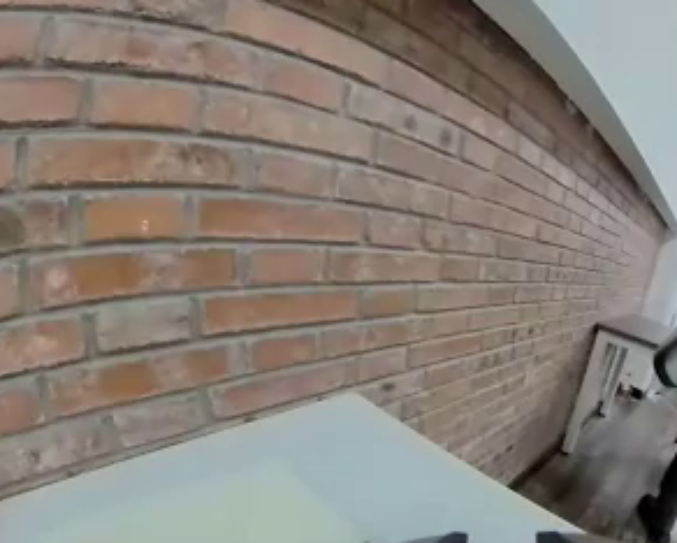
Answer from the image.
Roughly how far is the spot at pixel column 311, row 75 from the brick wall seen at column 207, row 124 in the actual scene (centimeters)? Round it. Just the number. 15
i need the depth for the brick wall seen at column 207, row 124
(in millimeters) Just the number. 433
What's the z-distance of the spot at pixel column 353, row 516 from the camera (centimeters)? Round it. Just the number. 32
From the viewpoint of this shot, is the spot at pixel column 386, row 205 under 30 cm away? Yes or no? no
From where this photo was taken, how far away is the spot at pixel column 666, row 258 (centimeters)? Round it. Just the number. 194
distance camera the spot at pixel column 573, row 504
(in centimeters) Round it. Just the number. 108
